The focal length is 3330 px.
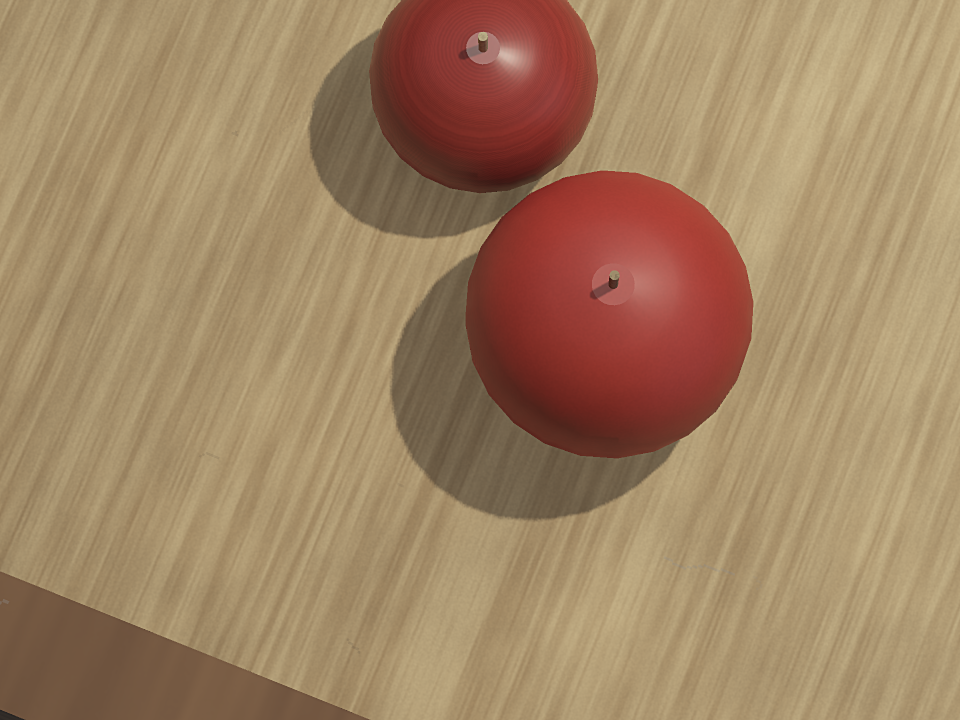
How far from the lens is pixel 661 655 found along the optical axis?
0.893 metres

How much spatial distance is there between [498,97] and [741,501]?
130 millimetres

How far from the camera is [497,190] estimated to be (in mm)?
893

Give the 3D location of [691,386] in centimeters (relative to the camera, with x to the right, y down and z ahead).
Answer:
(5.4, 0.7, 85.0)

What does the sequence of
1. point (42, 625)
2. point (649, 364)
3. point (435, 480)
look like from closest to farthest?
point (42, 625), point (649, 364), point (435, 480)

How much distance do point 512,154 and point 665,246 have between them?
2.15 inches

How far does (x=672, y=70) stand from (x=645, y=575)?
0.465ft

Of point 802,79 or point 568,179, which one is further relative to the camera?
point 802,79

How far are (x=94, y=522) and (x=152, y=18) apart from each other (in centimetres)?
14.3

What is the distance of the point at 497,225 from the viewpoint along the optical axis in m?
0.873

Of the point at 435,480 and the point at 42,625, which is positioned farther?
the point at 435,480

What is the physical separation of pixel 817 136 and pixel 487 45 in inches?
4.32

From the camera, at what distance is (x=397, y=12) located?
0.885 metres

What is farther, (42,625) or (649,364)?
(649,364)

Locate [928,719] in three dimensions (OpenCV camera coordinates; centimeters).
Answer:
(12.0, 9.6, 88.9)

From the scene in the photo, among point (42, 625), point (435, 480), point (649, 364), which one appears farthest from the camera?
point (435, 480)

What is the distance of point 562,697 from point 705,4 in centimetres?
19.8

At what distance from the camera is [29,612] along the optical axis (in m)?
0.524

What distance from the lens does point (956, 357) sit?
0.909 meters

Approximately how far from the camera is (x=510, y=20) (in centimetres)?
87.1

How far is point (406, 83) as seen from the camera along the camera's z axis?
0.874 meters

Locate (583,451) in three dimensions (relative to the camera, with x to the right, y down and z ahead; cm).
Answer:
(2.7, 2.4, 86.7)

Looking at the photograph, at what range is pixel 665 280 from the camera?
2.768 feet
